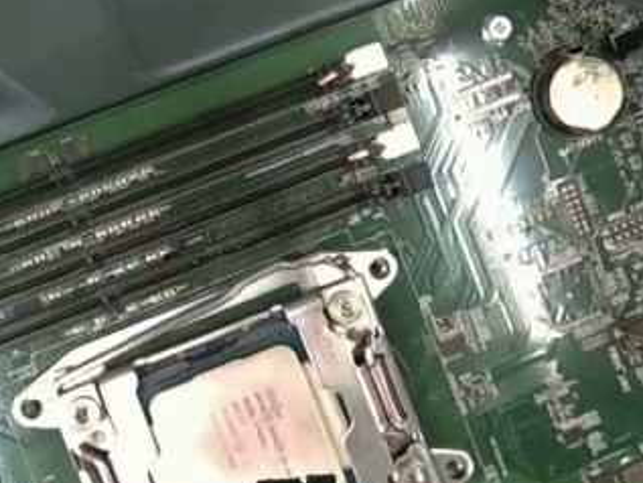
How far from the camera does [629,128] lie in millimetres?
220

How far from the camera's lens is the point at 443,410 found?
0.21 m

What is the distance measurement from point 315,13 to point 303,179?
41mm

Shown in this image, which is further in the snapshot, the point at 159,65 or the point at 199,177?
the point at 199,177

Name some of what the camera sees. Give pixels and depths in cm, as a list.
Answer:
- small pale silver-grey square cpu (242, 439): 19.8 cm
- shiny metal cpu cover (364, 417): 20.4 cm

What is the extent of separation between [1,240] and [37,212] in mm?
11

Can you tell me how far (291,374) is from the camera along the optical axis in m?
0.20

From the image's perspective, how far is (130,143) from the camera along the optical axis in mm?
196

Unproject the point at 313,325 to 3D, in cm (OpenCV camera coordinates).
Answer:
(-0.2, 2.1, 20.1)

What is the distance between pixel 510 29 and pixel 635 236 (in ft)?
0.21

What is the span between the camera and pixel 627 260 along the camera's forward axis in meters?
0.22

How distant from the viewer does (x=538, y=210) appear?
0.22m

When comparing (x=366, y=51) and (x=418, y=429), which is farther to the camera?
(x=418, y=429)

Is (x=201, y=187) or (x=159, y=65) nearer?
(x=159, y=65)

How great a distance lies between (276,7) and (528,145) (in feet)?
0.27

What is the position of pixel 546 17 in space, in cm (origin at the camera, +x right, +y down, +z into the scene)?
(5.9, -5.9, 21.4)

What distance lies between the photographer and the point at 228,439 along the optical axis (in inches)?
7.78

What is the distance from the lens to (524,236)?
216mm
